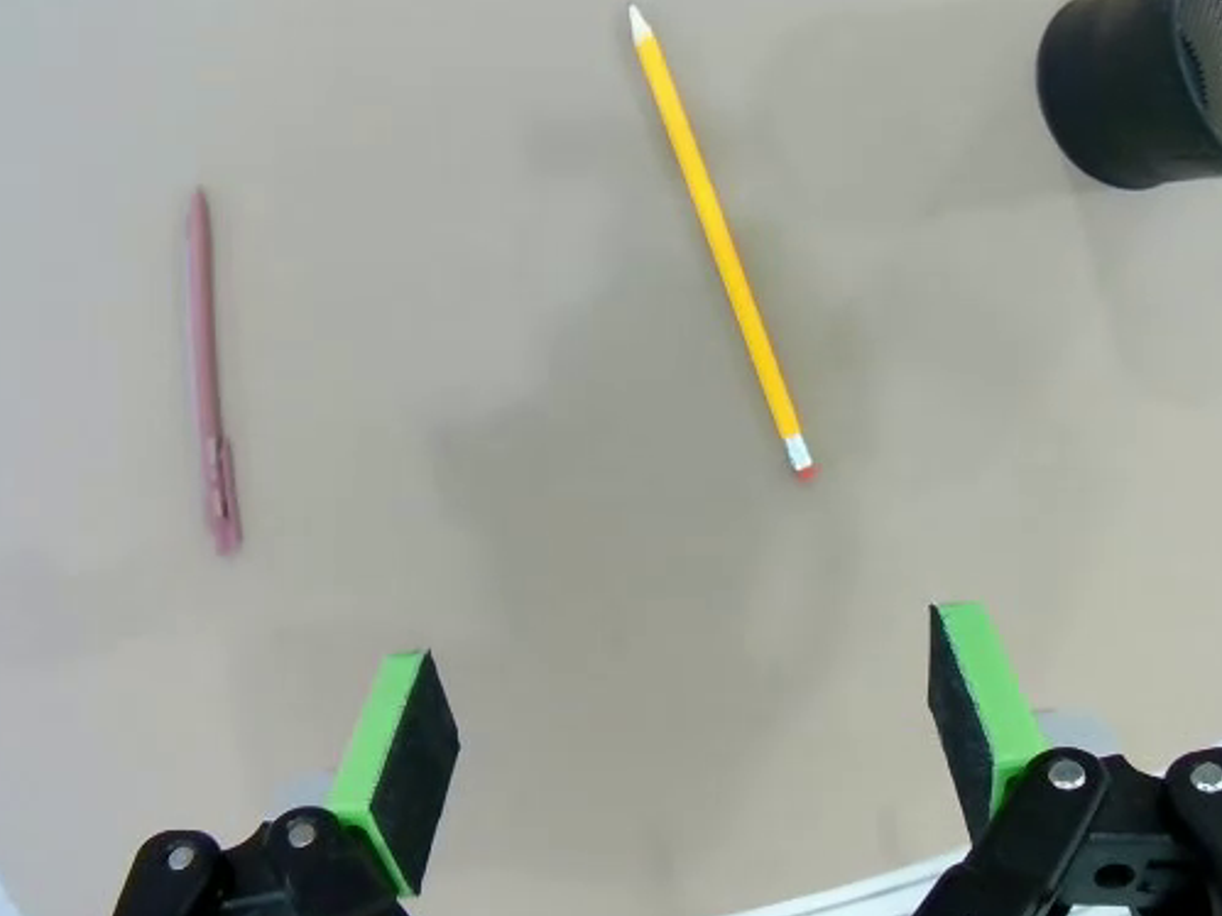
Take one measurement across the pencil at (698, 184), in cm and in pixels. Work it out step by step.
True size ≈ 18.5 cm
Edge pixels: (632, 5), (808, 478)
Apparent size = √((808 − 632)² + (478 − 5)²) = 505 px
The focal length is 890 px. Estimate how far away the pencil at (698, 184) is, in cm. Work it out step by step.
Depth = focal length × true size / apparent size = 890 × 18.5 / 505 = 32.6 cm
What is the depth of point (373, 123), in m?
0.30
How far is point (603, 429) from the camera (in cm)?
32.7
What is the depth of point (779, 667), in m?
0.35
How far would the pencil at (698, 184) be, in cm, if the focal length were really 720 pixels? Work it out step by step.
Depth = focal length × true size / apparent size = 720 × 18.5 / 505 = 26.4 cm
